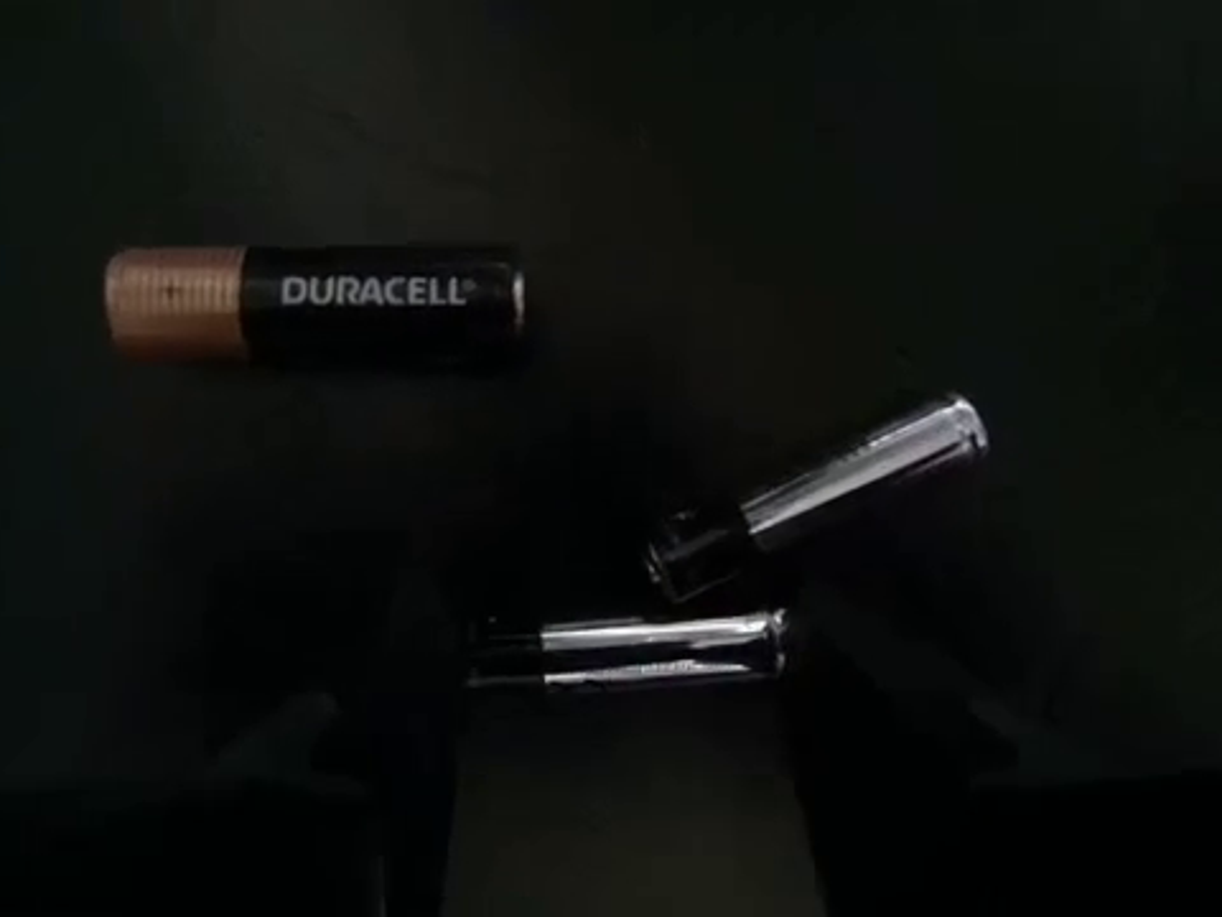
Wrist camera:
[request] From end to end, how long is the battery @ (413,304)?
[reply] 47 mm
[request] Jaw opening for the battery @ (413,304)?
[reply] 13 mm
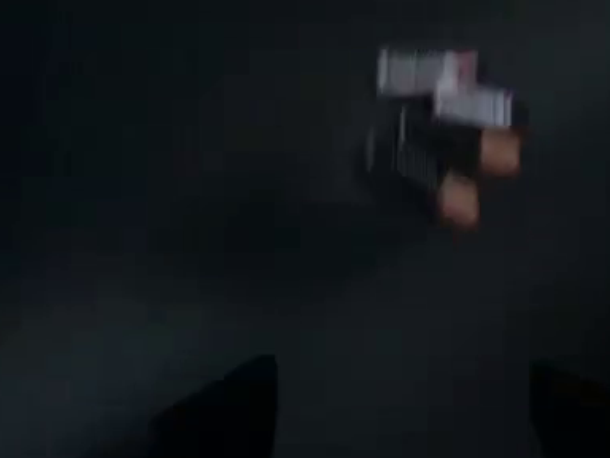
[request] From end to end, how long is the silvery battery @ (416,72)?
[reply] 38 mm
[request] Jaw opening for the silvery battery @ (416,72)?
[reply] 16 mm
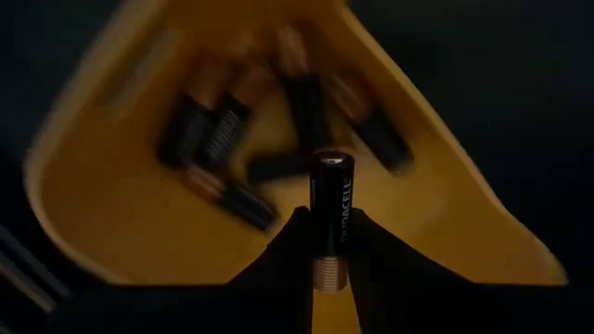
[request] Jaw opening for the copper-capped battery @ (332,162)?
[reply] 10 mm
